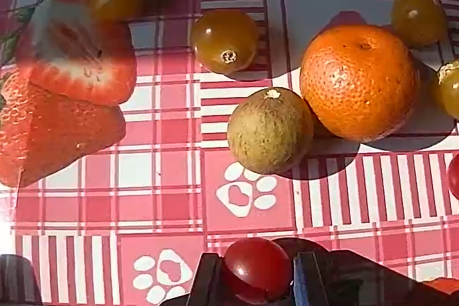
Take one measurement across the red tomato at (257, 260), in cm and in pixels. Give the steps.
Actual size ~ 1.9 cm
Edges: (257, 237), (257, 303)
Size in the image = 303 - 237 = 66 px
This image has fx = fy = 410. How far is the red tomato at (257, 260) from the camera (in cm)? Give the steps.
Distance from the camera = focal length * actual size / size in the image = 410 * 1.9 / 66 = 11.8 cm
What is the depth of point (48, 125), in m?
0.136
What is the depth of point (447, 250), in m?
0.135
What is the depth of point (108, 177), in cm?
13.4
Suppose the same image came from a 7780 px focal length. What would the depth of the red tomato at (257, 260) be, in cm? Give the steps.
Distance from the camera = focal length * actual size / size in the image = 7780 * 1.9 / 66 = 224.0 cm
